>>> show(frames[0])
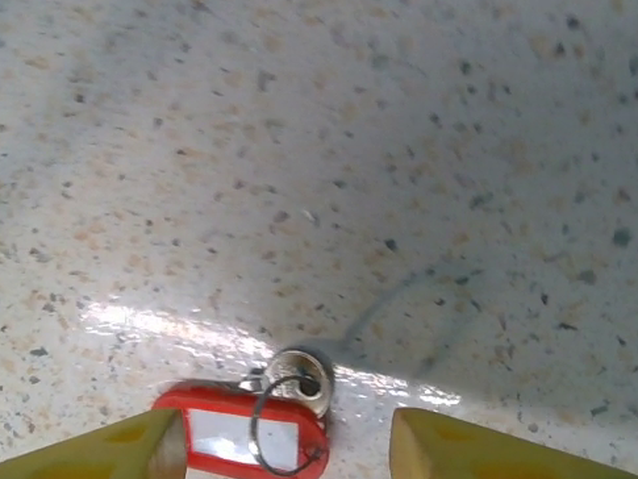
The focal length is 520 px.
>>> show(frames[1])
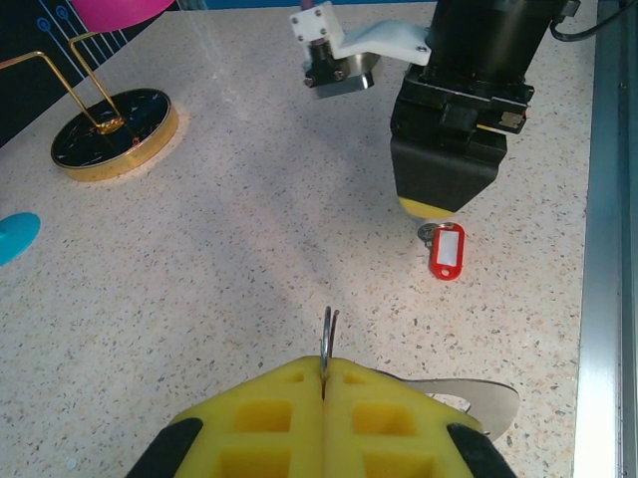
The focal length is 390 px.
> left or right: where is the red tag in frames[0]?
Left
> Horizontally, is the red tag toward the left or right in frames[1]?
Right
